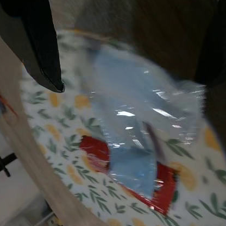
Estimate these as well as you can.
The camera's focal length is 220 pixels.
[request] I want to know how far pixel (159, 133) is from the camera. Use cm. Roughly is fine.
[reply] 14 cm
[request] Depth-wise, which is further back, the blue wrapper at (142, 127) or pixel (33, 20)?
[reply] The blue wrapper at (142, 127)
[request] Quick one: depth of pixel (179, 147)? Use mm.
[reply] 138 mm
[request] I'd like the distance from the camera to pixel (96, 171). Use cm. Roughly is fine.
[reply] 23 cm
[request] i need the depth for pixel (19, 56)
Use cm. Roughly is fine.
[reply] 8 cm
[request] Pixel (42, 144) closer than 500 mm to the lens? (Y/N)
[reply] Y
